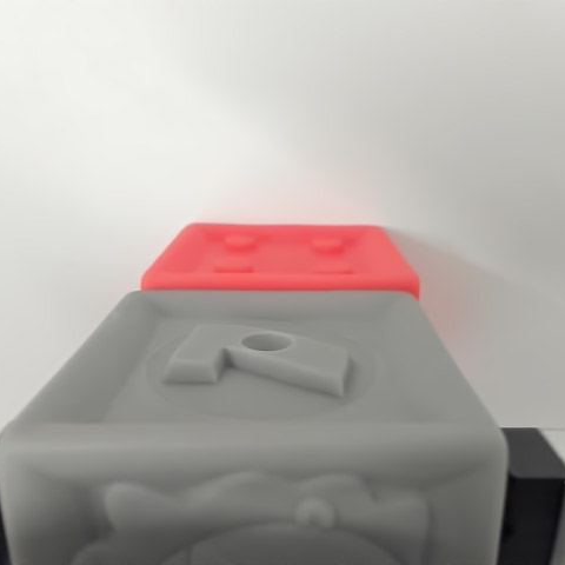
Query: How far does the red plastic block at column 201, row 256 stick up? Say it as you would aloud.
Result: fifty millimetres
